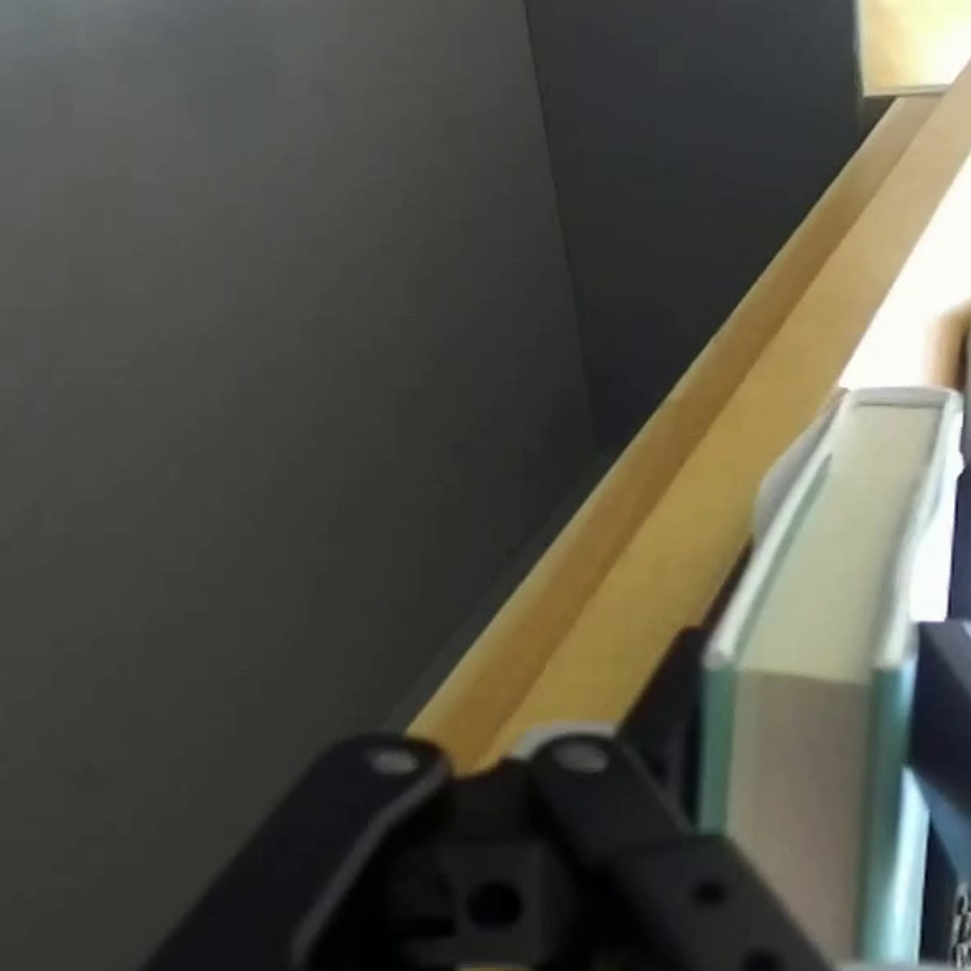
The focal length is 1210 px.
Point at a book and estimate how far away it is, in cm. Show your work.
Location: (810, 792)
Edge pixels: (704, 657), (912, 676)
Size in the image = √((912 − 704)² + (676 − 657)²) = 209 px
True size ≈ 2.5 cm
Distance = focal length × true size / size in the image = 1210 × 2.5 / 209 = 14.5 cm
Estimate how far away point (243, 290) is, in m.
0.429
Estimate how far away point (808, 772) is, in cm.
14.9
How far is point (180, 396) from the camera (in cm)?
40.8
